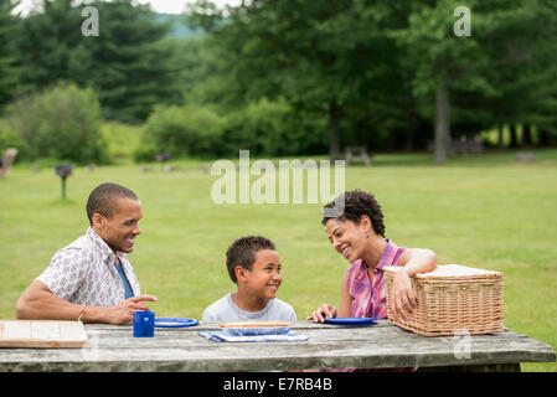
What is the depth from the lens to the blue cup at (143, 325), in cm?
352.0
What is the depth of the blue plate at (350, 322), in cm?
389.8
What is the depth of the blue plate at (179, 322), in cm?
386.7
